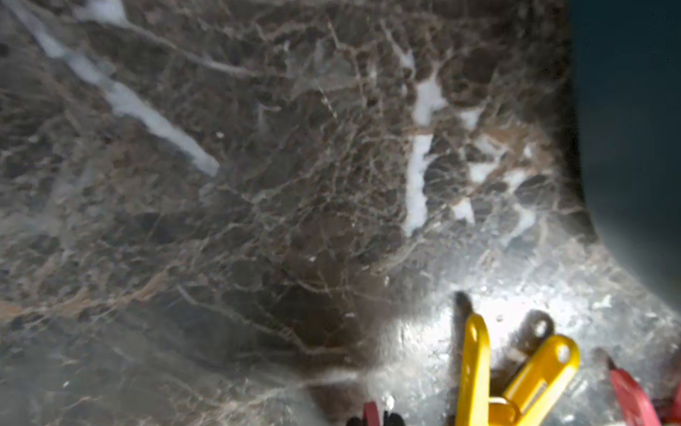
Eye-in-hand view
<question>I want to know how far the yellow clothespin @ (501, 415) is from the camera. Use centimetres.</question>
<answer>about 10.2 centimetres</answer>
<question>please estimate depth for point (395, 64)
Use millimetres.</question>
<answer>about 90 millimetres</answer>
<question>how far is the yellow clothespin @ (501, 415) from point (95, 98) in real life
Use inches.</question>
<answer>about 5.4 inches</answer>
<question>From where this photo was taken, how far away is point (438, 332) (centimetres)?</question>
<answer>about 10.6 centimetres</answer>
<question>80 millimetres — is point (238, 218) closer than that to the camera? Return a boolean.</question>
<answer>false</answer>
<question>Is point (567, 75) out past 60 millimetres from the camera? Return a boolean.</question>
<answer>true</answer>
